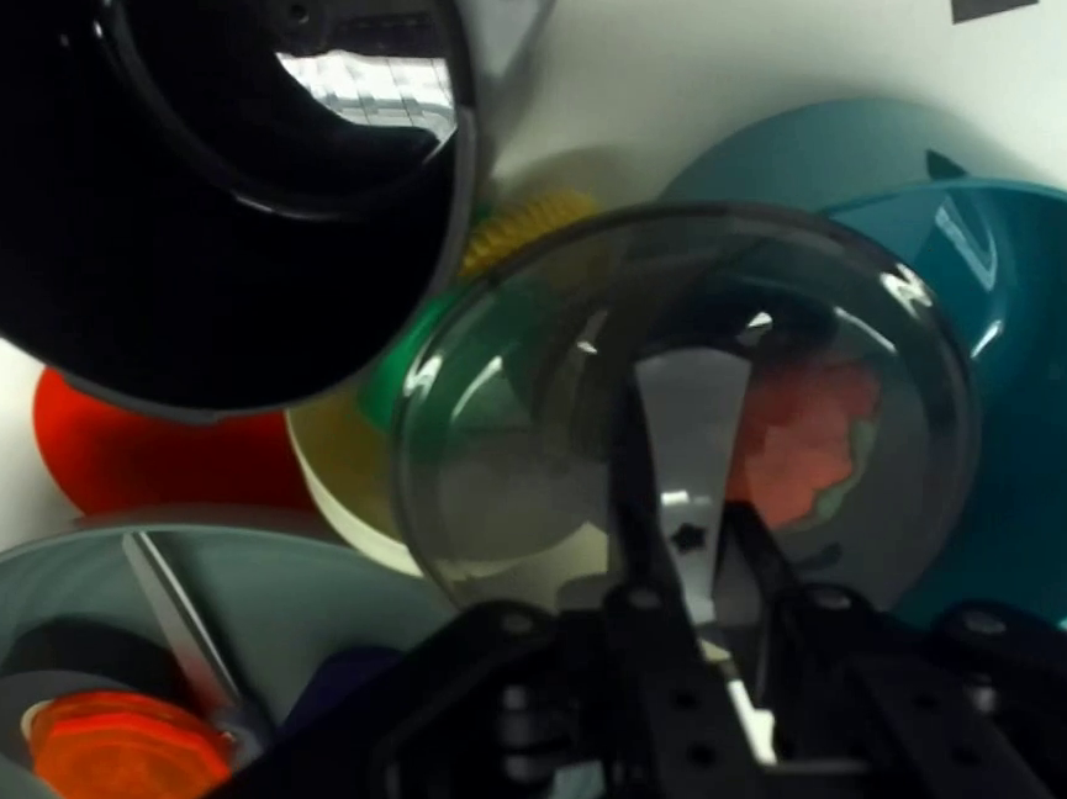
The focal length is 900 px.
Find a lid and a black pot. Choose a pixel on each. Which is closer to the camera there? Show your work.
Lid: at (664, 285), depth ≈ 15.4 cm
Black pot: at (188, 220), depth ≈ 21.5 cm
Depths: 15.4 < 21.5
Closer: lid
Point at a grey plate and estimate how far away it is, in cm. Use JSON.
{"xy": [302, 599], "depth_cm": 29.2}
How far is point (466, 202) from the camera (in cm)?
14.0
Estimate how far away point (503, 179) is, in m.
0.230
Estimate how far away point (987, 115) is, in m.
0.215
